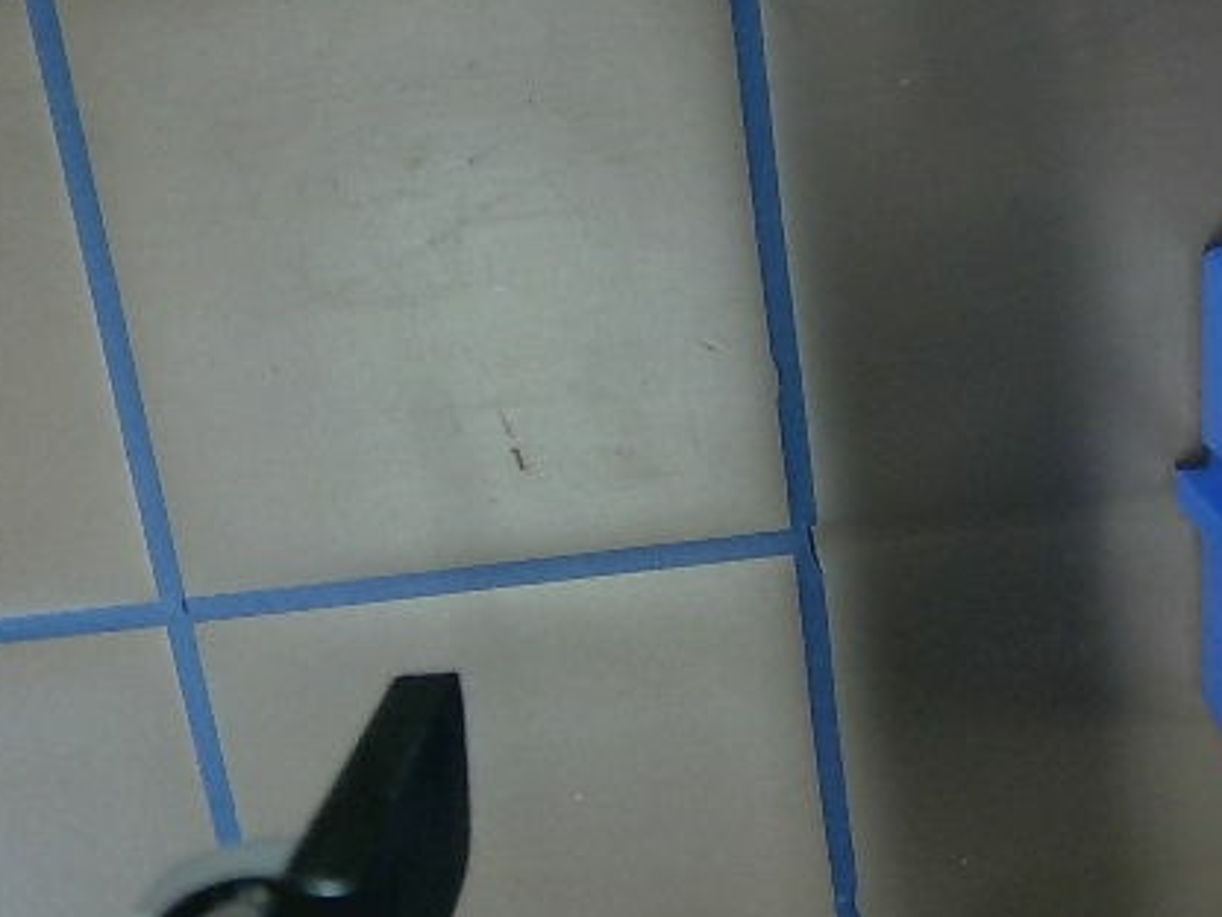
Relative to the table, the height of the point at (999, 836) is 0.0 centimetres.
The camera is 47.3 centimetres above the table.
